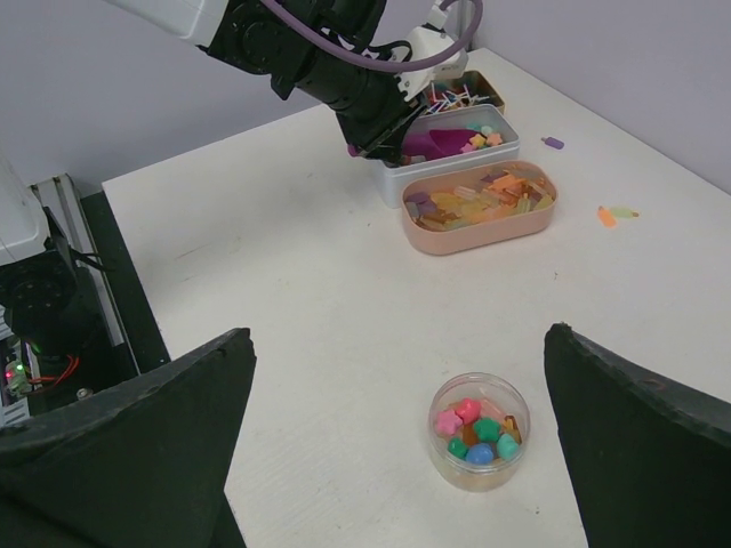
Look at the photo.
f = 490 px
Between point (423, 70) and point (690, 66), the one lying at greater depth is point (690, 66).
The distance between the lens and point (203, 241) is 25 inches.
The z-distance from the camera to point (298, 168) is 28 inches.
